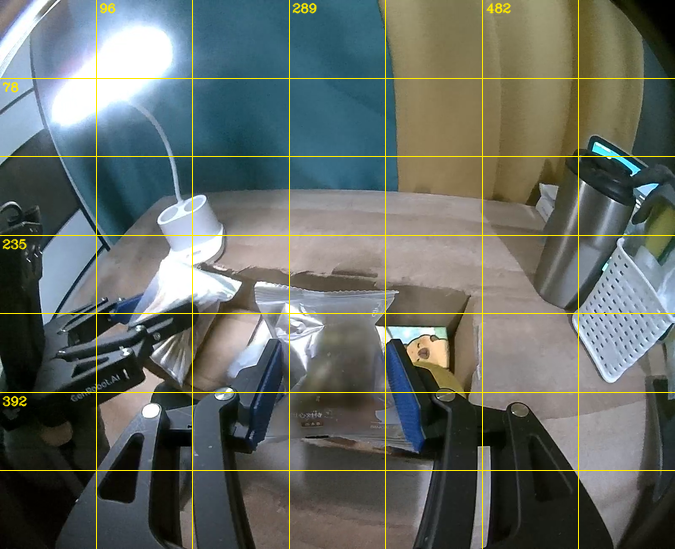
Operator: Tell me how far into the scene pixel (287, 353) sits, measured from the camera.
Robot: Measured from the camera, pixel (287, 353) is 111 mm away.
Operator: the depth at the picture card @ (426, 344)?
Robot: Looking through the camera, the picture card @ (426, 344) is about 192 mm away.
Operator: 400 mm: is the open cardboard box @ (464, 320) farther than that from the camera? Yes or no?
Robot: no
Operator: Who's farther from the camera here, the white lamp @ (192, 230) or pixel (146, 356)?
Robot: When the white lamp @ (192, 230) and pixel (146, 356) are compared by camera distance, the farther is the white lamp @ (192, 230).
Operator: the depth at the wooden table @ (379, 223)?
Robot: From where the picture was taken, the wooden table @ (379, 223) is about 363 mm away.
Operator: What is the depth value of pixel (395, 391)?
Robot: Along the camera's viewing axis, pixel (395, 391) is 95 mm out.
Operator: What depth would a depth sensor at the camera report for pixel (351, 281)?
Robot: Pixel (351, 281) has a depth from the camera of 201 mm.
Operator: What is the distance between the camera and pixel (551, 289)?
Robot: The photo places pixel (551, 289) at a depth of 215 mm.
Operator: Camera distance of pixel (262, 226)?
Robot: The photo places pixel (262, 226) at a depth of 396 mm.
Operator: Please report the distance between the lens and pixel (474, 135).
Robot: From the viewpoint of this photo, pixel (474, 135) is 289 mm away.
